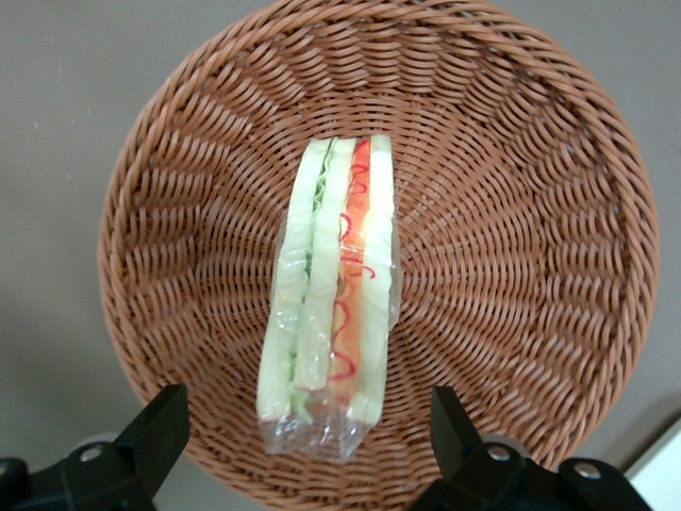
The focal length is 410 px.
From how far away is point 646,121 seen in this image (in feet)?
0.818

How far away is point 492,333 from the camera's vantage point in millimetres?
259

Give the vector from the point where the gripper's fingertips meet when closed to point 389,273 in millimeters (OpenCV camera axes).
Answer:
(32, -47, 17)

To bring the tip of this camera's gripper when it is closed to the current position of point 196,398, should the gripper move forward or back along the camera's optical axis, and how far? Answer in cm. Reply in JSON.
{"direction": "forward", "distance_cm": 8.7}

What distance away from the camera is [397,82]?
233 mm

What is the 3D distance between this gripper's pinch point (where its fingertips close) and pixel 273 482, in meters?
0.120

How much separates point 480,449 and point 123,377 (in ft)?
0.878

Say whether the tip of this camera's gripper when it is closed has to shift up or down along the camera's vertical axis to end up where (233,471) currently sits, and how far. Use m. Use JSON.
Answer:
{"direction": "down", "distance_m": 0.072}

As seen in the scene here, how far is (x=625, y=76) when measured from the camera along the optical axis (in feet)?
0.804

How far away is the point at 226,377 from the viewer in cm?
26.8

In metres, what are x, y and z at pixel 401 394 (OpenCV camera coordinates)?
(0.038, 0.088, 0.271)

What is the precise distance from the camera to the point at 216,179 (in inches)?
9.93

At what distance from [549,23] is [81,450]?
0.983ft

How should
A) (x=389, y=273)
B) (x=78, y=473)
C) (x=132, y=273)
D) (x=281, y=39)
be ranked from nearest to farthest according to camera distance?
(x=78, y=473) → (x=389, y=273) → (x=281, y=39) → (x=132, y=273)

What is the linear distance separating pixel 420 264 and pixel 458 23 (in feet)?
0.422

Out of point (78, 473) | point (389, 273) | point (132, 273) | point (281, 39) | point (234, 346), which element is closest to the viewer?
point (78, 473)

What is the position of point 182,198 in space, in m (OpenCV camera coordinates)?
(-0.094, -0.037, 0.242)

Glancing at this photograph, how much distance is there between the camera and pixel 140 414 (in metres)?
0.125

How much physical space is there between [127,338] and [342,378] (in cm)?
14.0

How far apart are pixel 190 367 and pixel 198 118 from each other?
146mm

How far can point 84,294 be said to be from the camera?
0.281 meters

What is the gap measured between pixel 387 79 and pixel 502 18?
0.212 ft

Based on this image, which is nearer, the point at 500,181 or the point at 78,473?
the point at 78,473

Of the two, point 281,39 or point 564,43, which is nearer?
point 281,39

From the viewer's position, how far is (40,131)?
0.263m

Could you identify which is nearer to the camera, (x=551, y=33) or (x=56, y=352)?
(x=551, y=33)

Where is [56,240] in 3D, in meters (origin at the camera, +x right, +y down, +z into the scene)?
(-0.192, -0.014, 0.275)
